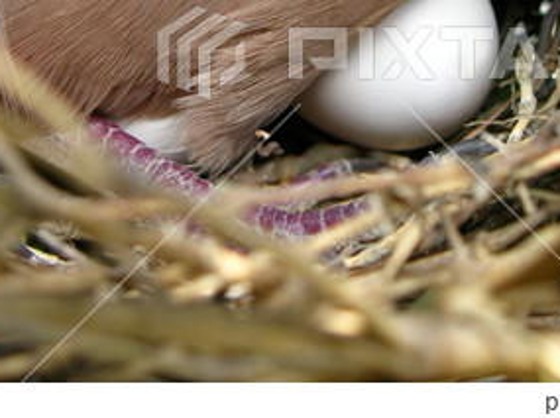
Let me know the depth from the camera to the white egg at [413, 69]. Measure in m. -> It's about 0.189 m away.
